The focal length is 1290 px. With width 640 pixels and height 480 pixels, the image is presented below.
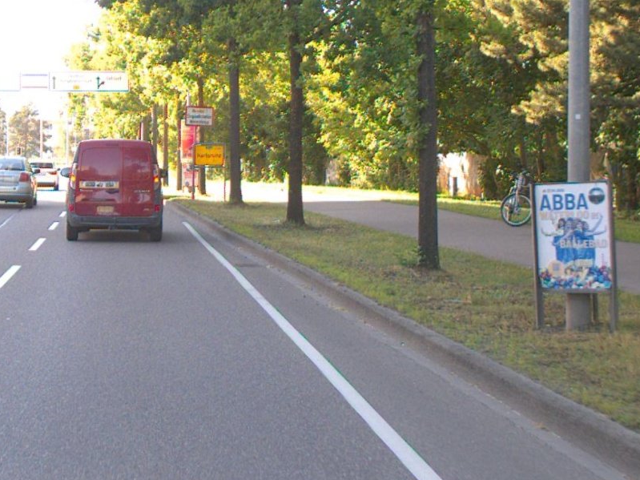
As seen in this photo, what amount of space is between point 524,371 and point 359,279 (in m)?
5.55

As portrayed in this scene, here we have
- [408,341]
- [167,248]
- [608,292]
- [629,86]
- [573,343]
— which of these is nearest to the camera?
[573,343]

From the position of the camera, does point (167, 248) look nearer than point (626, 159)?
Yes

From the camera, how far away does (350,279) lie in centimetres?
1448

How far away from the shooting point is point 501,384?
8863mm

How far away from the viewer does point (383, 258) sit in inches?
690

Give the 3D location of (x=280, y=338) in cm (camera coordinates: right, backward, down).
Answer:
(-34, -1106, 79)

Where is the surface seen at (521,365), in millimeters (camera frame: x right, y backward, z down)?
(1338, -9012, 793)

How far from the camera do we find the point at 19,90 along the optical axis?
77.5m

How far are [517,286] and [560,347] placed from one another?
435cm

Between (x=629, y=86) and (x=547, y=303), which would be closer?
(x=547, y=303)

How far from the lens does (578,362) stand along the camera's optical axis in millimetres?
9038

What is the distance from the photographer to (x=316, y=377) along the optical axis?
362 inches

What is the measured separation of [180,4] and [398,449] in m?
30.0

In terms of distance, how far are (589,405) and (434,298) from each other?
16.8ft

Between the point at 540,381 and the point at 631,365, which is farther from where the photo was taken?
the point at 631,365

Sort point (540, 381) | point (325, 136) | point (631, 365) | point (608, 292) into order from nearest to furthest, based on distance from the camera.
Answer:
point (540, 381)
point (631, 365)
point (608, 292)
point (325, 136)

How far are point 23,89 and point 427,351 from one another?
69940 mm

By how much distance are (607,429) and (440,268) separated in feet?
28.8

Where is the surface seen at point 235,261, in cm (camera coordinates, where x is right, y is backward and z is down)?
(-122, -1864, 29)

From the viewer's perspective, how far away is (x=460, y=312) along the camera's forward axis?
1177 cm

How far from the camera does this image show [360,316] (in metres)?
12.7

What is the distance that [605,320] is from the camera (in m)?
11.5
